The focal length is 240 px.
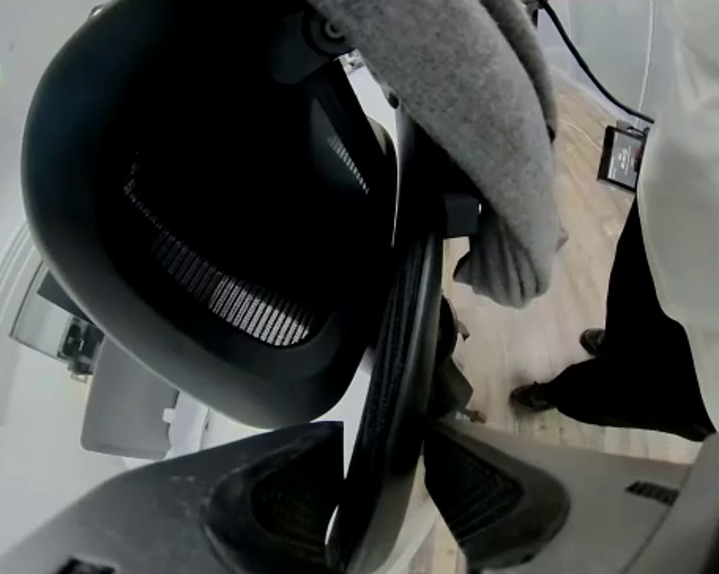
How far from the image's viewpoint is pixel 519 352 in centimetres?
89.2

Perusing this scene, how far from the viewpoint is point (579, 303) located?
2.778ft

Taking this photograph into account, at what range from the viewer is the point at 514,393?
832mm

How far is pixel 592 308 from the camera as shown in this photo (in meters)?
0.810

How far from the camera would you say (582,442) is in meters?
0.644

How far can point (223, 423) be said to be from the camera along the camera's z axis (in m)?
0.503

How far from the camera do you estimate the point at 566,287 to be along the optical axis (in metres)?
0.902

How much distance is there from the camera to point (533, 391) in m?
0.784

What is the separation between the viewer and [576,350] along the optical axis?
2.559ft
